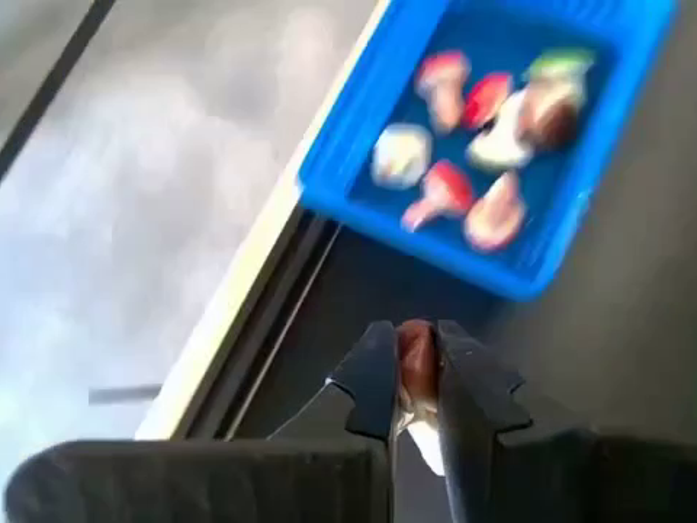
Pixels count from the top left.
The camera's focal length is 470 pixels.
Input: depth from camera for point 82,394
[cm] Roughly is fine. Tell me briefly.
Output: From where the picture was taken, point 82,394 is about 116cm away.
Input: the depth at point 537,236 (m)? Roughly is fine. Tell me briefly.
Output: Along the camera's viewing axis, point 537,236 is 0.20m out.
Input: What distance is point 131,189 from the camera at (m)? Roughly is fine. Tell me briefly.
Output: From where the picture was taken, point 131,189 is about 1.23m away.
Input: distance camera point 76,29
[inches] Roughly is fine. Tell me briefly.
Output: From the viewpoint of this photo, point 76,29 is 57in away.
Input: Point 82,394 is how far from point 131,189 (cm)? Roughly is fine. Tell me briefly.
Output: The distance from point 131,189 to point 82,394 is 52cm.
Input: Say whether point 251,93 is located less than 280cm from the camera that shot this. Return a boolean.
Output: True
